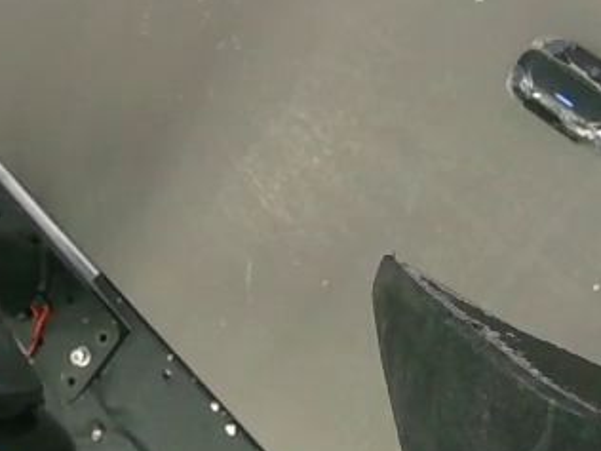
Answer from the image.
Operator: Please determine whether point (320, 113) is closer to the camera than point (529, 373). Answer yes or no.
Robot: no
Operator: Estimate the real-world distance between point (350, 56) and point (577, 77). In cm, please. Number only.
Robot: 13.3
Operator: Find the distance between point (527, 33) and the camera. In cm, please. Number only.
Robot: 42.4
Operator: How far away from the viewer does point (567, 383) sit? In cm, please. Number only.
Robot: 9.5
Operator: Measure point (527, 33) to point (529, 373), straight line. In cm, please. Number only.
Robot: 36.1
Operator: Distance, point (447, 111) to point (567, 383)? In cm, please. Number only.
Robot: 35.5
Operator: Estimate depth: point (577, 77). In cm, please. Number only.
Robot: 38.7
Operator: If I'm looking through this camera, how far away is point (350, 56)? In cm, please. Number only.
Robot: 46.3
